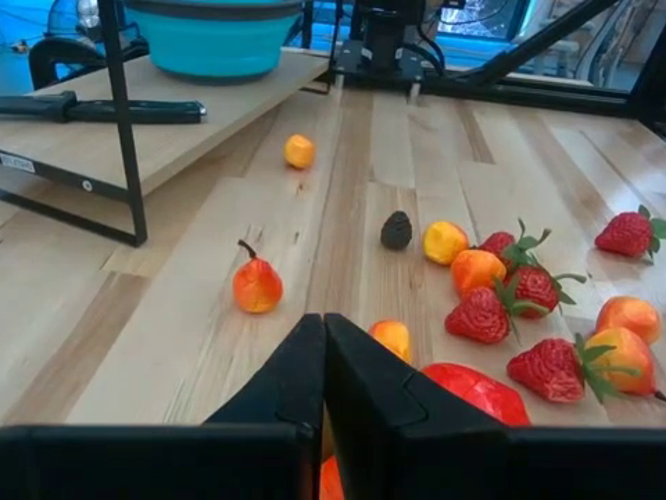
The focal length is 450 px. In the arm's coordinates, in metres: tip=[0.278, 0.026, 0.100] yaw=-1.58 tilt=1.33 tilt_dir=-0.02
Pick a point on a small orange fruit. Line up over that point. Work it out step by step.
Small orange fruit: pixel (446, 242)
Spot straight below the gripper: below the image
Offset right in the image ≈ 0.104 m
Offset up in the image ≈ 0.184 m
Image right, in the arm's axes = (cos(yaw), sin(yaw)) = (cos(-1.58), sin(-1.58)) = (-0.009, -1.000)
Image up, in the arm's axes = (-sin(yaw), cos(yaw)) = (1.000, -0.009)
Move = offset right × image right + offset up × image up = 0.104 × (-0.009, -1.000) + 0.184 × (1.000, -0.009) = (0.183, -0.106) m
New position = tip + move = (0.278, 0.026) + (0.183, -0.106) = (0.461, -0.080) m
Distance to move = √(0.183² + (-0.106)²) = 0.211 m
Lined up to begin with (within 0.02 m)? 0.211 ≥ 0.02, so no
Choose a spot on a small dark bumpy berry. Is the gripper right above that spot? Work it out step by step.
Small dark bumpy berry: pixel (397, 227)
Spot straight below the gripper: below the image
Offset right in the image ≈ 0.074 m
Offset up in the image ≈ 0.204 m
Image right, in the arm's axes = (cos(yaw), sin(yaw)) = (cos(-1.58), sin(-1.58)) = (-0.009, -1.000)
Image up, in the arm's axes = (-sin(yaw), cos(yaw)) = (1.000, -0.009)
Move = offset right × image right + offset up × image up = 0.074 × (-0.009, -1.000) + 0.204 × (1.000, -0.009) = (0.203, -0.076) m
New position = tip + move = (0.278, 0.026) + (0.203, -0.076) = (0.481, -0.050) m
Distance to move = √(0.203² + (-0.076)²) = 0.217 m
Lined up (within 0.02 m)? 0.217 ≥ 0.02, so no
